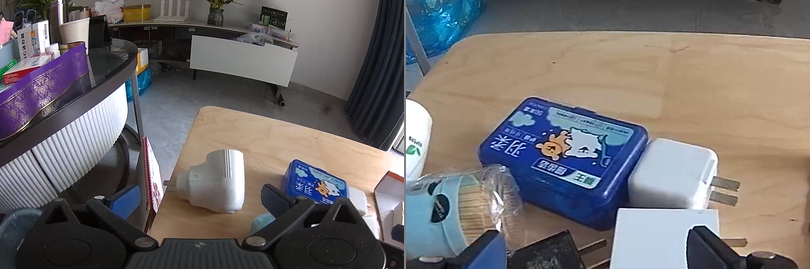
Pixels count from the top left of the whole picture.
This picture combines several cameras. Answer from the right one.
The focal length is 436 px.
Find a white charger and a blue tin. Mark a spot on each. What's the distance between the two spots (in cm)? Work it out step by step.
White charger: at (660, 252), depth ≈ 18.4 cm
Blue tin: at (564, 162), depth ≈ 22.5 cm
Offset in the image plane ≈ 5.8 cm
Depth offset = 22.5 - 18.4 = 4.1 cm
Distance = √(offset in the image plane² + depth offset²) = √(5.8² + 4.1²) = 7.1 cm
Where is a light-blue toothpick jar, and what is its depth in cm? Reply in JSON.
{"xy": [450, 211], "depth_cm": 19.5}
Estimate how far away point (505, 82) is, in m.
0.342
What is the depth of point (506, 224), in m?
0.197
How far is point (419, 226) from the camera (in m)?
0.195
